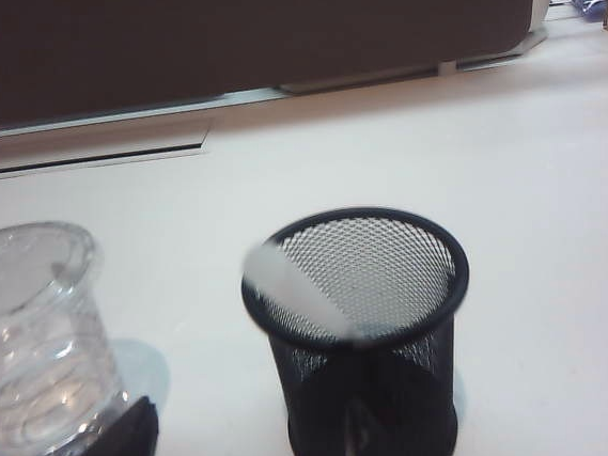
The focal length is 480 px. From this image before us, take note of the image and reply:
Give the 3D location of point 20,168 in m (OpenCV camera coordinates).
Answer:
(-0.355, -0.075, 0.608)

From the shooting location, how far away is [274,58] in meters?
0.65

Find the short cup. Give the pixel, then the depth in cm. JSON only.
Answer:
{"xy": [31, 342], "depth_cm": 19.0}

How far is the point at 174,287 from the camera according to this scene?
0.36 m

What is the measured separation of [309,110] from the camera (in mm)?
630

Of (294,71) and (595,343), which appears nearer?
(595,343)

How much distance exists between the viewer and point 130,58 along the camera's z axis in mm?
648

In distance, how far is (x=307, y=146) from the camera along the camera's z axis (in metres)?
0.54

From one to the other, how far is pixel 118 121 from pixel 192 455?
0.58 metres

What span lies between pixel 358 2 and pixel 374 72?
0.10m

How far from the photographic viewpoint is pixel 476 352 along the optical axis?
271 mm

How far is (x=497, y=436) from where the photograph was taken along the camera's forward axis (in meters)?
0.23

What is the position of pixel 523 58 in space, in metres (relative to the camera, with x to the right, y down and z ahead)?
(0.301, -0.234, 0.675)

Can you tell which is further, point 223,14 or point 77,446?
point 223,14

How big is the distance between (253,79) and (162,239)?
13.00 inches

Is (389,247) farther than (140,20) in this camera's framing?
No

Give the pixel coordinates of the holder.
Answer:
(367,333)

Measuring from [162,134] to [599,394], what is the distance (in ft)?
1.82

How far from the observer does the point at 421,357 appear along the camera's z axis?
18.0cm
